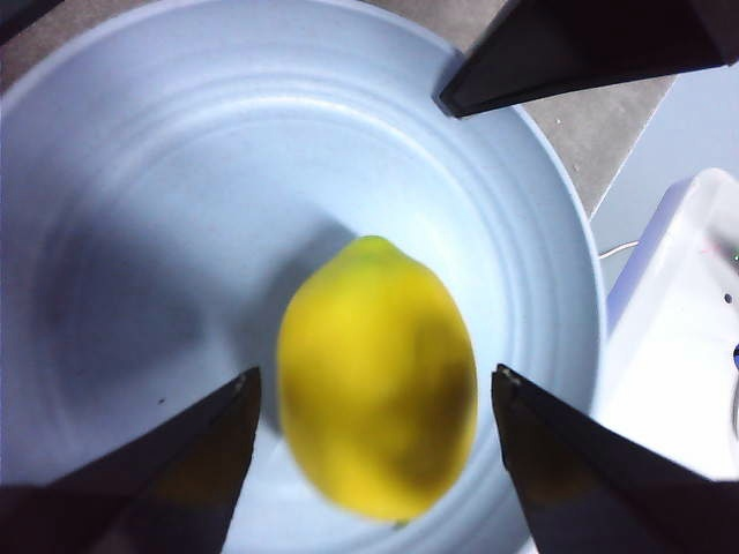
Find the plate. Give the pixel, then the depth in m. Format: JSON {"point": [140, 231], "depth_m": 0.19}
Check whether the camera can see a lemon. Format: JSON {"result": true}
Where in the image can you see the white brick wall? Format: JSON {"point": null}
